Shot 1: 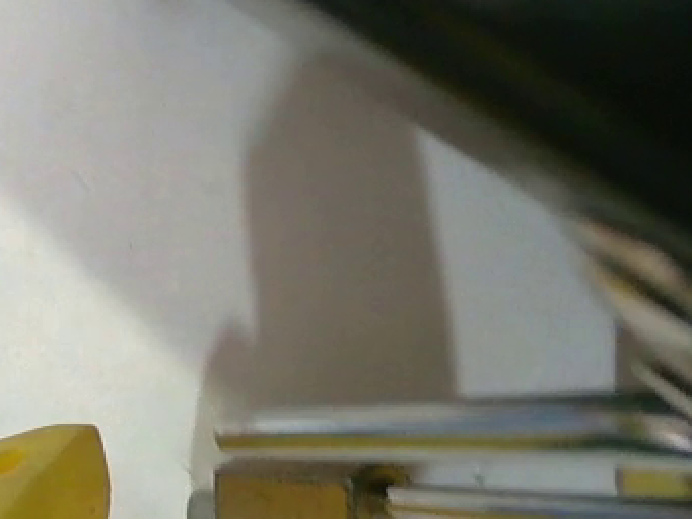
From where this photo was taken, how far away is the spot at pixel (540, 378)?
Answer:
Around 103 mm.
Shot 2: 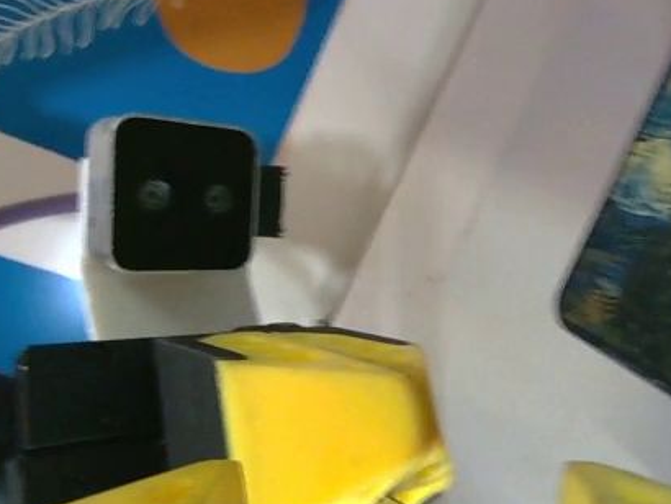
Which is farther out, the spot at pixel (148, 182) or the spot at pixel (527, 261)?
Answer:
The spot at pixel (527, 261).
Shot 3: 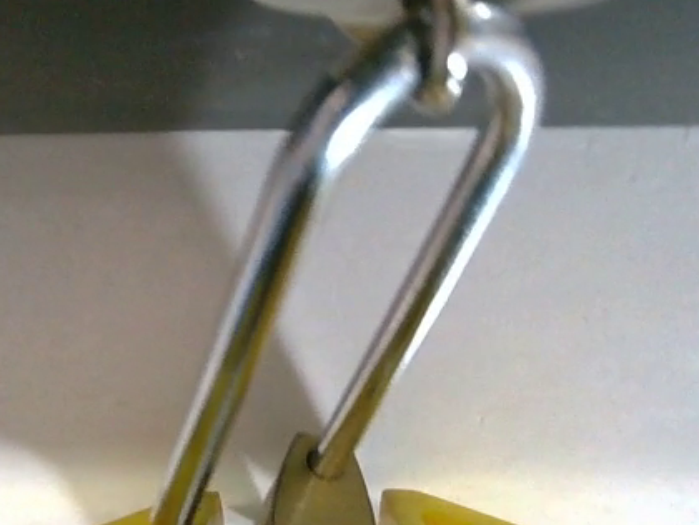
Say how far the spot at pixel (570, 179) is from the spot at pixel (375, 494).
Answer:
Around 55 mm.
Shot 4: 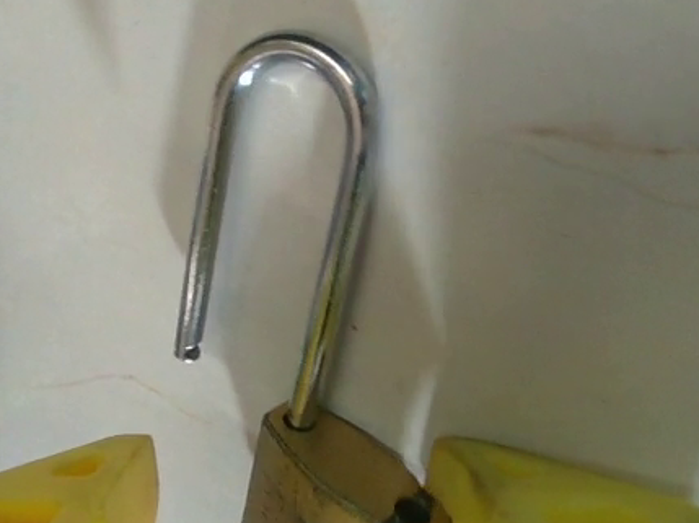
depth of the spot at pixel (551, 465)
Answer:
Around 84 mm.
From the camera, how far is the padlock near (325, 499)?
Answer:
Around 87 mm.
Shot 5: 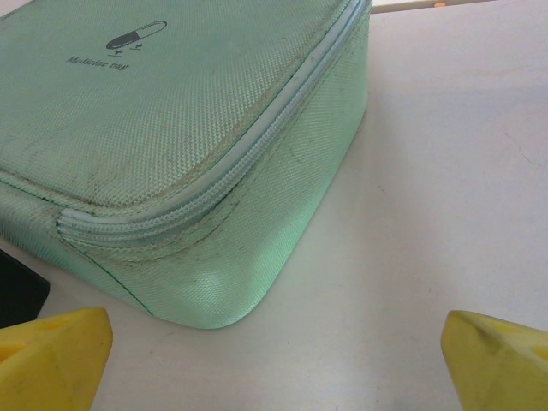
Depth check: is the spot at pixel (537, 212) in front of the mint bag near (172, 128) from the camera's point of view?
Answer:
No.
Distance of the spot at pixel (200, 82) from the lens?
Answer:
Around 141 mm.
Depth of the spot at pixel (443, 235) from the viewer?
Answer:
Around 177 mm.
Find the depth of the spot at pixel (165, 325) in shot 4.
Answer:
Around 112 mm.
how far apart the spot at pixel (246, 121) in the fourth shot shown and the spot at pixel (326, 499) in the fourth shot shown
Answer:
Around 53 mm.
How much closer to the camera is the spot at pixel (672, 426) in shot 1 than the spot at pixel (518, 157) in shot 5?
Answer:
112 mm.
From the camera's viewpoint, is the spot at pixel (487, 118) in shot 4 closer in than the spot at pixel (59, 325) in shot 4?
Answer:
Yes.
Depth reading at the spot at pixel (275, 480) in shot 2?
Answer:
Around 116 mm.
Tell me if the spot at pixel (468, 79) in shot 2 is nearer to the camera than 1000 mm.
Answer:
Yes.
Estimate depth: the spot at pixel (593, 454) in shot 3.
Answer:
Around 99 mm.
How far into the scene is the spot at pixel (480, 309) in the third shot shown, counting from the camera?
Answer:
Around 99 mm.
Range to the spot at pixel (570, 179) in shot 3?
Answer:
Around 100 mm.
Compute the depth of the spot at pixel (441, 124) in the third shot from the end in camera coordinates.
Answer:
Around 98 mm.
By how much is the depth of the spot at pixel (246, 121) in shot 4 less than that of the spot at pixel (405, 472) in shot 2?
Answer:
28 mm.
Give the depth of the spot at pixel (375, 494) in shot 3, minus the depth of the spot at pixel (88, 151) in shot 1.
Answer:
-39 mm.
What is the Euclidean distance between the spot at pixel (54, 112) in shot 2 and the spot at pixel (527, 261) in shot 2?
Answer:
Around 502 mm.
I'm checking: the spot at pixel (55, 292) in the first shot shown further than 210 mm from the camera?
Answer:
No.
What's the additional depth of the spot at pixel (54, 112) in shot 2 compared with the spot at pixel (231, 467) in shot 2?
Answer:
Around 588 mm.
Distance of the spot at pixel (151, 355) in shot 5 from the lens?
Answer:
Around 163 mm.
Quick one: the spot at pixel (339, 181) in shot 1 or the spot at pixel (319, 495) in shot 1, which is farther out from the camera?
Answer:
The spot at pixel (339, 181) in shot 1.
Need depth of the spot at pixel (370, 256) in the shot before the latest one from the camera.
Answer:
Around 86 mm.
